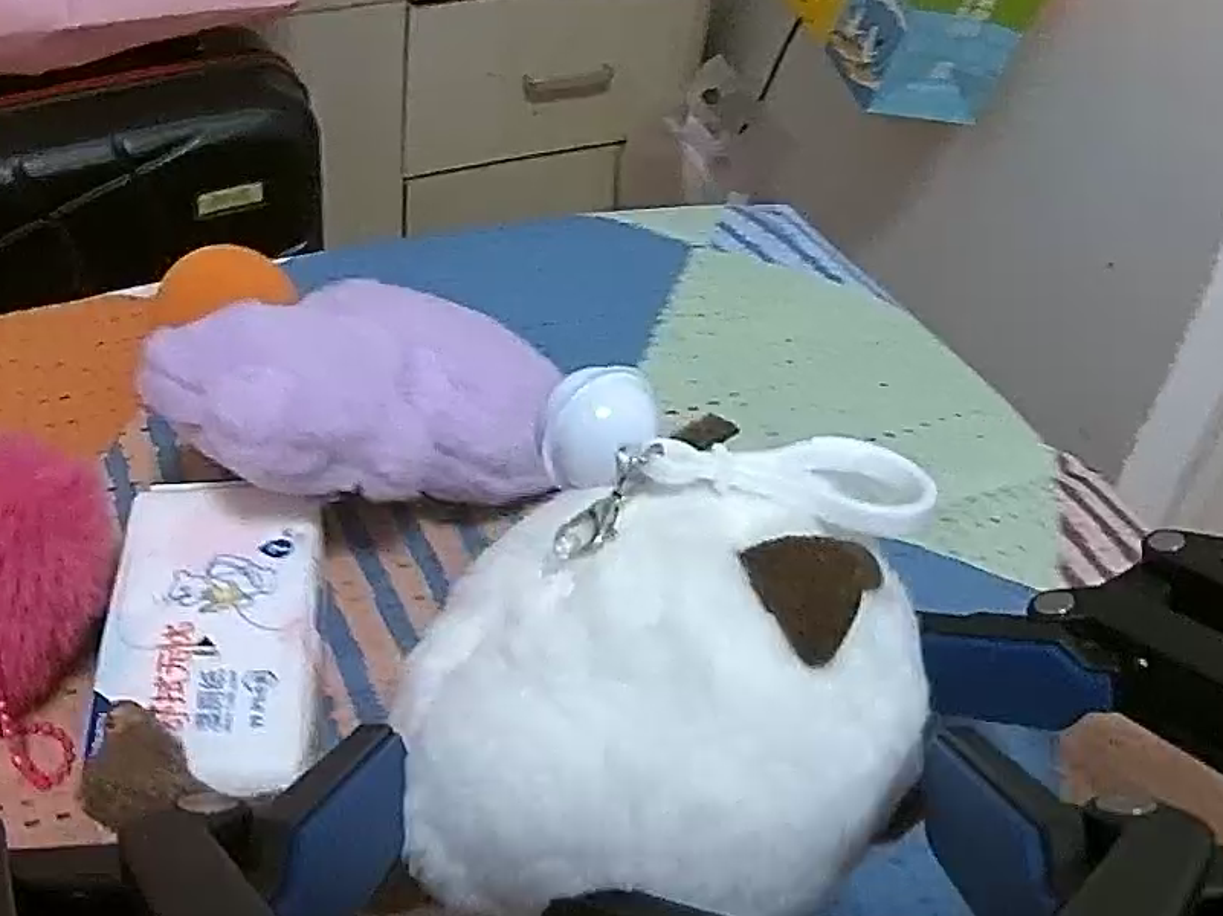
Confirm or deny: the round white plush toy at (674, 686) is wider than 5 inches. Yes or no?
no
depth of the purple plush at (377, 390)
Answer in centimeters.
around 22 centimeters
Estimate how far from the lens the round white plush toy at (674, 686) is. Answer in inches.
around 6 inches
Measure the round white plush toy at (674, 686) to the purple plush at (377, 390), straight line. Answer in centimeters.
around 10 centimeters
